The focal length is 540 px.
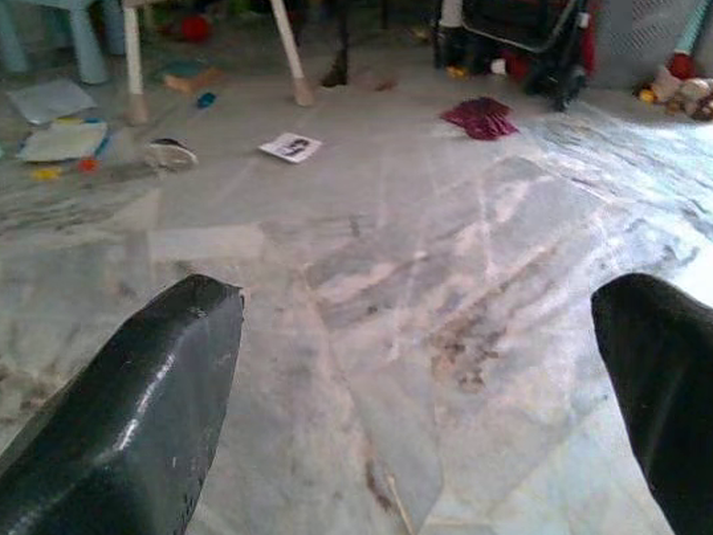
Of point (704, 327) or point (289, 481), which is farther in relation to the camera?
point (289, 481)

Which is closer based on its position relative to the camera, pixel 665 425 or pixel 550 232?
pixel 665 425

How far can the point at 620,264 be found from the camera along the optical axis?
1.234 metres

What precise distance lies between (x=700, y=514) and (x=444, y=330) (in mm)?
1045

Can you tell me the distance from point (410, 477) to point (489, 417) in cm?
18.2

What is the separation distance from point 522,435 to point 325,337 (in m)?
0.413

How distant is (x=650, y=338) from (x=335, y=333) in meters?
1.031

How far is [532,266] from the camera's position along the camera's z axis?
1.232 metres

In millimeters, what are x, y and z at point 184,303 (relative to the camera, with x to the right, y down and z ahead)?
(-25, 5, 80)

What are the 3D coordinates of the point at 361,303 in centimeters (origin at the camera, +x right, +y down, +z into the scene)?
(1.2, 7.7, 115.6)

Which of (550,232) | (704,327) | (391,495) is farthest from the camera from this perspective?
(550,232)

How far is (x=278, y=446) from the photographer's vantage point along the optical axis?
933 millimetres

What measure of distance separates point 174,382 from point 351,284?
1123 millimetres

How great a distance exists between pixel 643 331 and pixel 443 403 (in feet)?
3.084

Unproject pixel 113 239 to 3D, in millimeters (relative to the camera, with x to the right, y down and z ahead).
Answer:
(-573, -68, 1311)

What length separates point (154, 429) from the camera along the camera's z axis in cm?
6.6

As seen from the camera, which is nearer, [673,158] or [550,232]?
[550,232]

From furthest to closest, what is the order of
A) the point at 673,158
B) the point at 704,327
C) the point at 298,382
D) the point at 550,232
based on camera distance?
the point at 673,158, the point at 550,232, the point at 298,382, the point at 704,327

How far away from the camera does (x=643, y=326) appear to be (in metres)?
0.083

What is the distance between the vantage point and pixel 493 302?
115.4 centimetres

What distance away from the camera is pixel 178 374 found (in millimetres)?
72

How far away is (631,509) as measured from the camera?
33.42 inches

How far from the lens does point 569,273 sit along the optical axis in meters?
1.214
